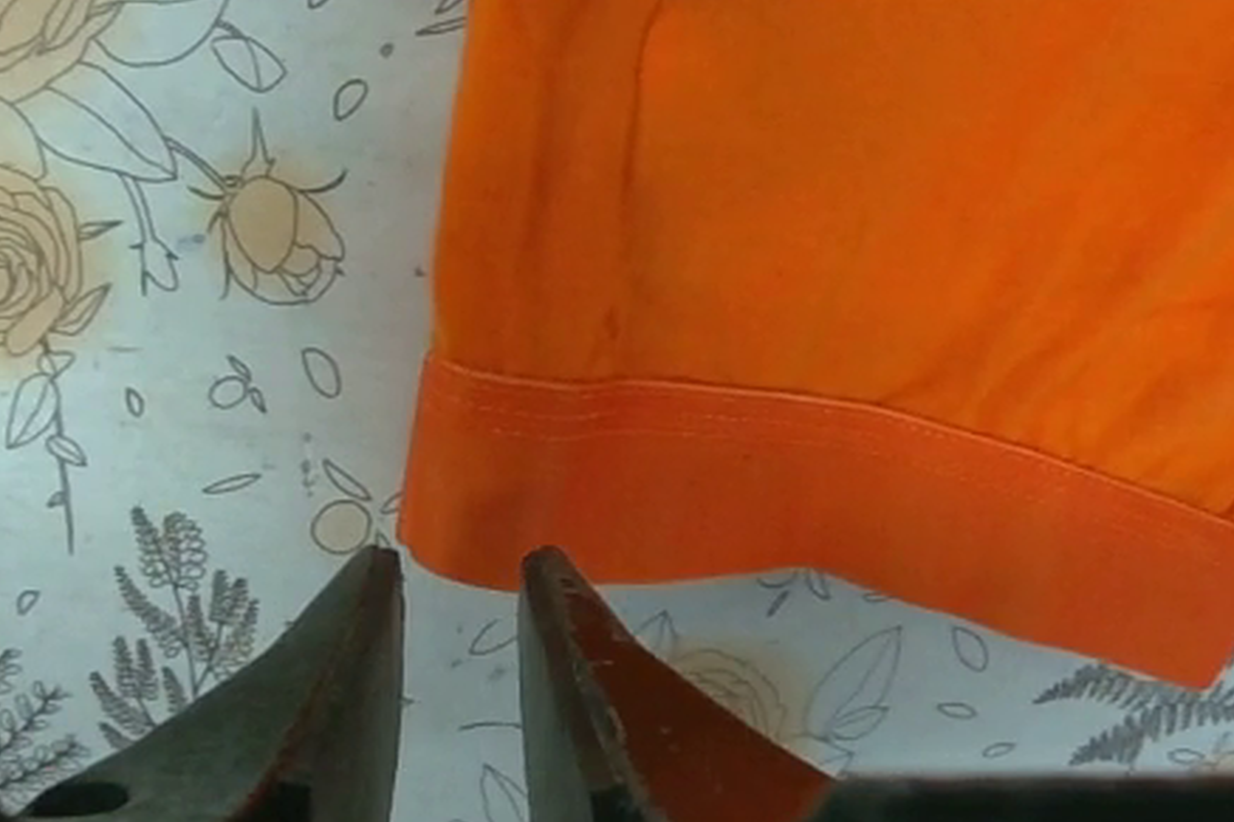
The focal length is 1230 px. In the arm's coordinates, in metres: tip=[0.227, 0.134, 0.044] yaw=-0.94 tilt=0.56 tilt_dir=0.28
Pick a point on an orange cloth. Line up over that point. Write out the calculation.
Orange cloth: pixel (1054, 69)
Spot straight below the gripper: (421, 493)
Offset right in the image ≈ 0.096 m
Offset up in the image ≈ 0.055 m
Image right, in the arm's axes = (cos(yaw), sin(yaw)) = (cos(-0.94), sin(-0.94)) = (0.590, -0.808)
Image up, in the arm's axes = (-sin(yaw), cos(yaw)) = (0.808, 0.590)
Move = offset right × image right + offset up × image up = 0.096 × (0.590, -0.808) + 0.055 × (0.808, 0.590) = (0.101, -0.045) m
New position = tip + move = (0.227, 0.134) + (0.101, -0.045) = (0.328, 0.089) m
Distance to move = √(0.101² + (-0.045)²) = 0.111 m
Lined up already (within 0.02 m)? 0.111 ≥ 0.02, so no
